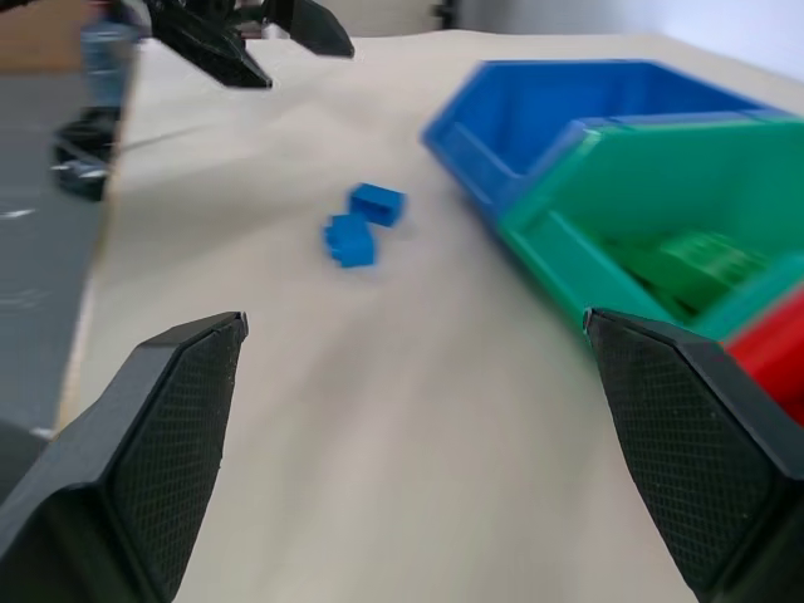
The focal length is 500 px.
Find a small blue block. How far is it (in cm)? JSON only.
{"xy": [381, 204], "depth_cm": 29.1}
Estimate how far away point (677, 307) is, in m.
0.216
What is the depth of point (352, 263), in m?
0.266
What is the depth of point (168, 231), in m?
0.281
